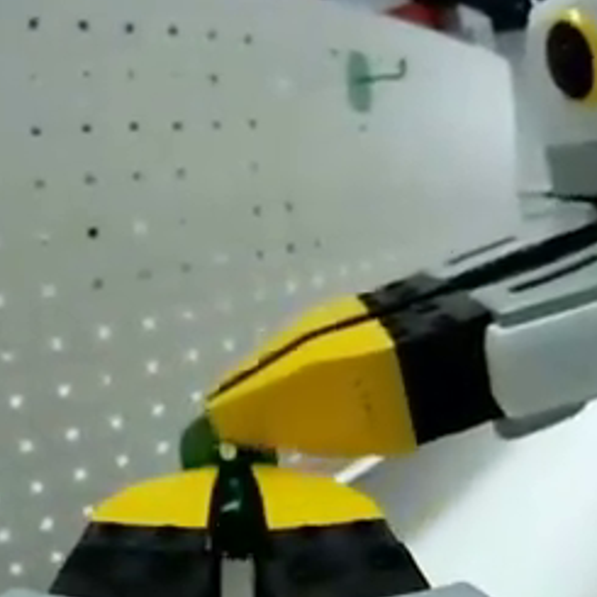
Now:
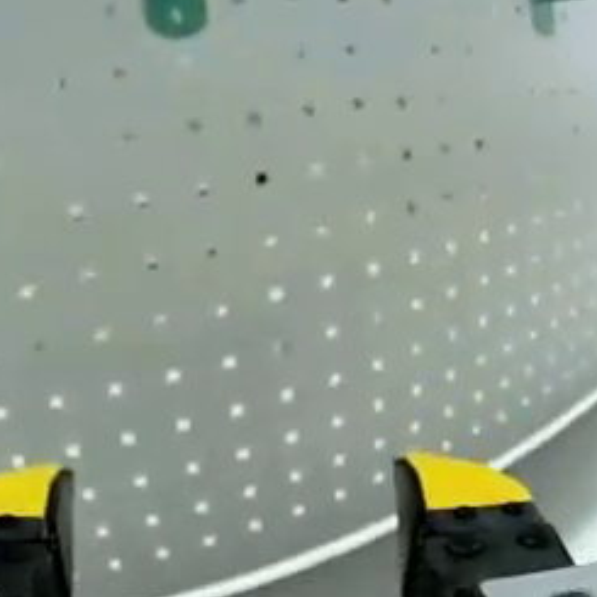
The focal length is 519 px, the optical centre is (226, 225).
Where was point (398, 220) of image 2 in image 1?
[211, 273]
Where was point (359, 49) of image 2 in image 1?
[184, 123]
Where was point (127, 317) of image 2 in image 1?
out of view
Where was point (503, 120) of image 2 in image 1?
[312, 187]
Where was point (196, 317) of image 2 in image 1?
[36, 351]
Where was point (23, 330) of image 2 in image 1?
out of view
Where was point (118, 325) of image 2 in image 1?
out of view
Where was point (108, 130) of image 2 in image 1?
out of view
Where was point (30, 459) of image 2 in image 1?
out of view
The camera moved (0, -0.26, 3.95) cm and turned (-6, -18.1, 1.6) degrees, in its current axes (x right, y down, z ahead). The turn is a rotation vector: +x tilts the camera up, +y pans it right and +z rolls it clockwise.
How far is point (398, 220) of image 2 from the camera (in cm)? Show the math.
Match in image 1: (211, 273)
Lens distortion: too large to triangulate
Depth ≈ 24.4 cm
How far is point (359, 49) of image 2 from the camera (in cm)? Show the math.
Match in image 1: (184, 123)
Lens distortion: too large to triangulate
Depth ≈ 22.5 cm
